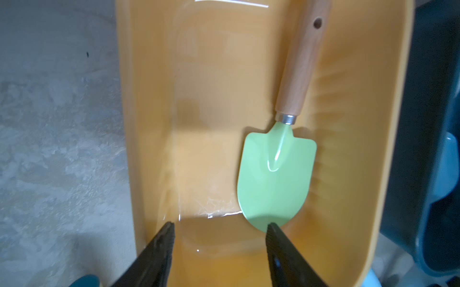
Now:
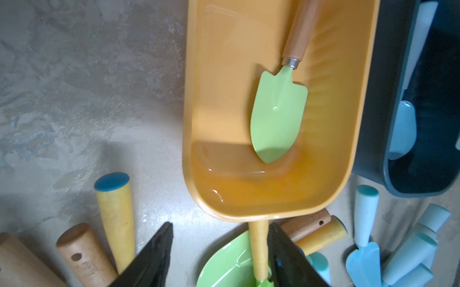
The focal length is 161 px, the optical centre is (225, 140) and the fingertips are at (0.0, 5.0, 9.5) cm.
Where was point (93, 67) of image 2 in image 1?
[51, 158]
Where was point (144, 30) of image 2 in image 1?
[104, 107]
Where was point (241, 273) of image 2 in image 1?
out of view
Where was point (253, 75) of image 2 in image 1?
[240, 137]
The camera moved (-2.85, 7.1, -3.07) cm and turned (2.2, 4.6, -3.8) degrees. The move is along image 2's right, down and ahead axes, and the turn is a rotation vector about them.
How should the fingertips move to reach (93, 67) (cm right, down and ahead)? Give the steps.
Match in image 1: (51, 158)
Lens distortion: small
Without the rotation = (51, 158) rotated by (-2.2, -4.6, 3.8) degrees = (18, 153)
Disparity in y = 153 - 67 = 86 px
Pixels from centre = 153 - 140 = 13 px
Depth = (focal length * move down - pixels from centre * move ahead) / disparity = (161 * 7.1 - 13 * (-3.07)) / 86 = (1143.1 - (-39.91)) / 86 = 1183.01 / 86 = 13.8 cm
Right of the camera ≈ -11.3 cm
Down from the camera ≈ -5.9 cm
Offset = (right, down, depth) - fingertips = (-11.3, -5.9, 13.8) - (0.0, 5.0, 9.5) = (-11.3, -10.9, 4.3) cm
Between the fingers? no
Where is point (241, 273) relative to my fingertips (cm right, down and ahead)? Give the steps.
Match in image 1: out of view, so can't triangulate
Depth by eye ≈ 20.6 cm
Right of the camera ≈ 2.1 cm
Down from the camera ≈ 16.0 cm
Offset = (right, down, depth) - fingertips = (2.1, 16.0, 20.6) - (0.0, 5.0, 9.5) = (2.1, 11.0, 11.1) cm
Between the fingers? no
